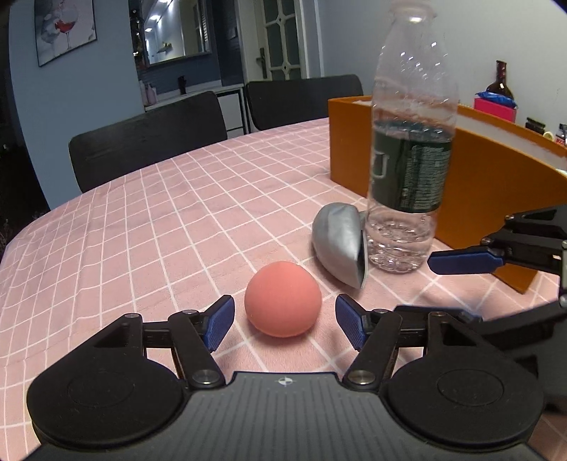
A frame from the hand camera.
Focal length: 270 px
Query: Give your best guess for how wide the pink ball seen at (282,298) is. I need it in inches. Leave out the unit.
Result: 1.8
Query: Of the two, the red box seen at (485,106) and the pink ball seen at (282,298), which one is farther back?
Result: red box
